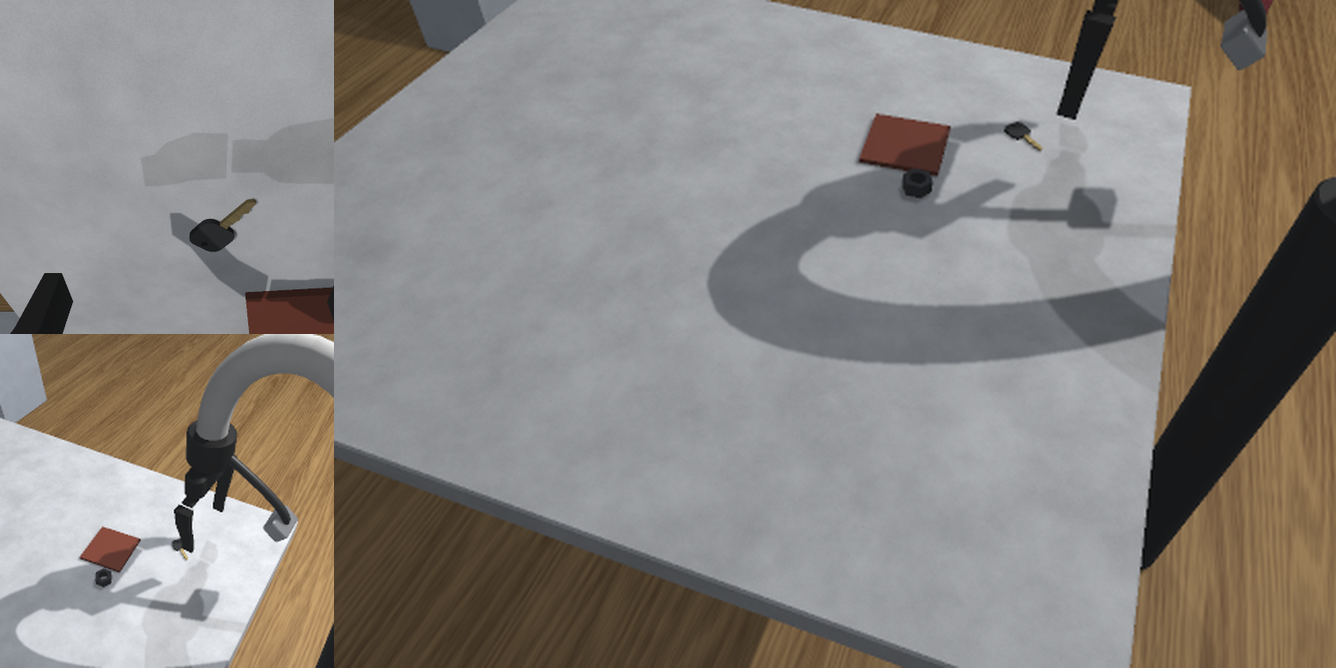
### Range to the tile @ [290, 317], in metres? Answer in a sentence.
I'd say 0.249 m.

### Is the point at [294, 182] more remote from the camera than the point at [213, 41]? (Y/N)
Y

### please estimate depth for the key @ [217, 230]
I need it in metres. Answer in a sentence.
That's 0.194 m.

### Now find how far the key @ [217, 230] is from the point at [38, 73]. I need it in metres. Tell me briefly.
Just about 0.123 m.

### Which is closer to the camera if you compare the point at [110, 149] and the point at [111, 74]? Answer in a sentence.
The point at [111, 74] is the nearer one.

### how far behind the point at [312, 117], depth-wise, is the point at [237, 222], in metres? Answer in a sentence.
The point at [237, 222] is farther by 0.048 m.

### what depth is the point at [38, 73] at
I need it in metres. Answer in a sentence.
The camera is 0.145 m from the point at [38, 73].

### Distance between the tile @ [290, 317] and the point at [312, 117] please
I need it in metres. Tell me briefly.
0.174 m

